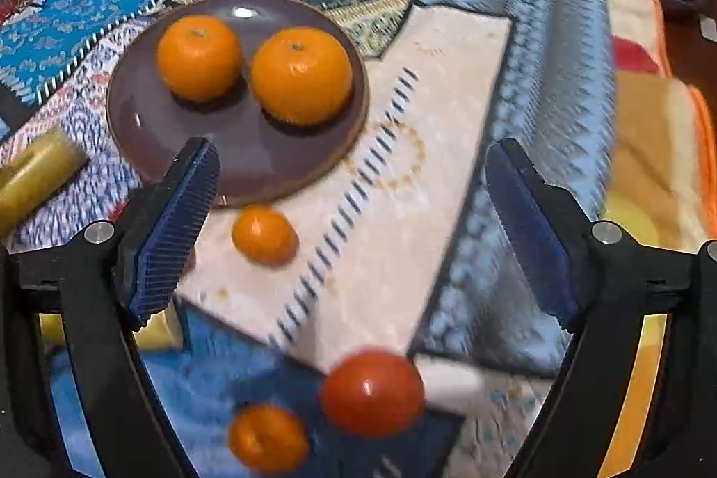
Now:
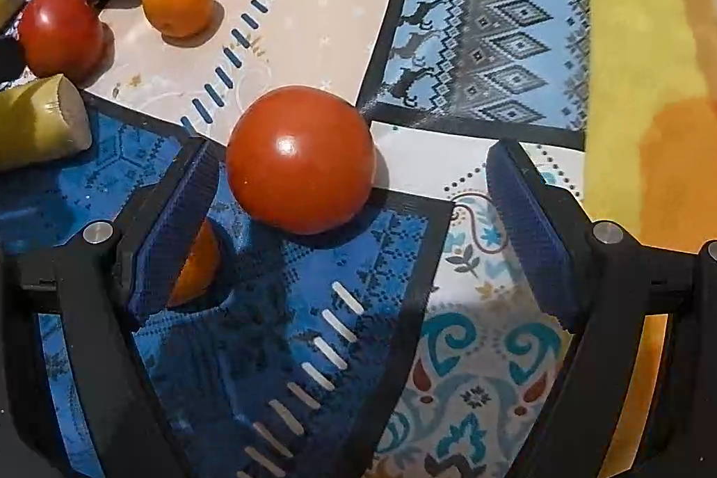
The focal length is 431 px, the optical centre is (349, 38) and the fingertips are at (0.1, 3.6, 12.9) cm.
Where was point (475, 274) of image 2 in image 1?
[474, 457]
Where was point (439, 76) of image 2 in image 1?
[470, 331]
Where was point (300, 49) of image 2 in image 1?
[367, 295]
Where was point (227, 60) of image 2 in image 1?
[304, 289]
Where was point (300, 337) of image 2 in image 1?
out of view
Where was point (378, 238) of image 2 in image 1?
[416, 434]
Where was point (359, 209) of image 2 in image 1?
[409, 425]
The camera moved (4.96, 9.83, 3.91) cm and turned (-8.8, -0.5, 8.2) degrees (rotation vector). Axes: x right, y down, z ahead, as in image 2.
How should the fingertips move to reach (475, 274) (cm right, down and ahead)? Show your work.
Same point in image 1: (474, 457)
Lens distortion: too large to triangulate
Depth by eye ~ 11.5 cm
Right of the camera ~ 3.9 cm
Down from the camera ~ 7.3 cm
From the fingertips = (right, down, depth) - fingertips = (3.9, 7.3, 11.5) - (0.1, 3.6, 12.9) = (3.8, 3.7, -1.4) cm
Between the fingers? no
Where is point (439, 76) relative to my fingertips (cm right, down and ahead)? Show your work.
Same point in image 1: (470, 331)
Lens distortion: too large to triangulate
Depth by eye ~ 16.1 cm
Right of the camera = (x - centre x) * depth / focal length = (439 - 349) * 16.1 / 431 = 3.4 cm
Down from the camera = (y - centre y) * depth / focal length = (76 - 38) * 16.1 / 431 = 1.4 cm
From the fingertips = (right, down, depth) - fingertips = (3.4, 1.4, 16.1) - (0.1, 3.6, 12.9) = (3.3, -2.2, 3.2) cm
Between the fingers? no
